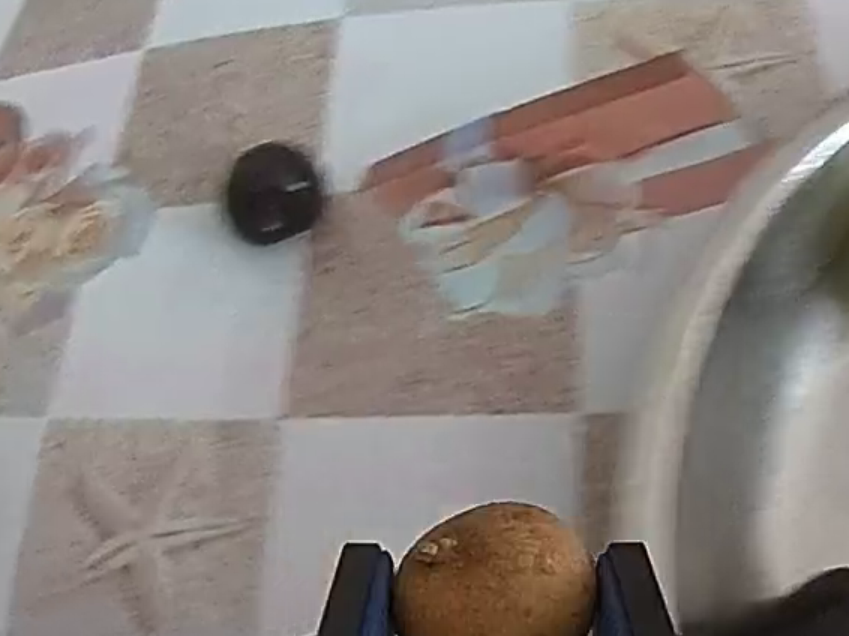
Q: Someone ordered these by distance from the lens, farthest first: the small brown fruit at pixel [497, 596], then the dark fruit at pixel [273, 192]. Is that wrong or correct?
A) correct
B) wrong
A: B
Q: With a horizontal ruler's zero at the left edge of the photo, which has the larger reading, the dark fruit at pixel [273, 192] or the small brown fruit at pixel [497, 596]?
A) the small brown fruit
B) the dark fruit
A: A
Q: If x-coordinates increased from the right edge toward the left edge, would the dark fruit at pixel [273, 192] have a higher x-coordinate than the small brown fruit at pixel [497, 596]?
A) no
B) yes
A: B
Q: If the image is read out row by row starting from the top, is the small brown fruit at pixel [497, 596] reached after the dark fruit at pixel [273, 192]?
A) yes
B) no
A: A
Q: Would the lens need a shorter focus distance for the dark fruit at pixel [273, 192] than for the small brown fruit at pixel [497, 596]?
A) yes
B) no
A: B
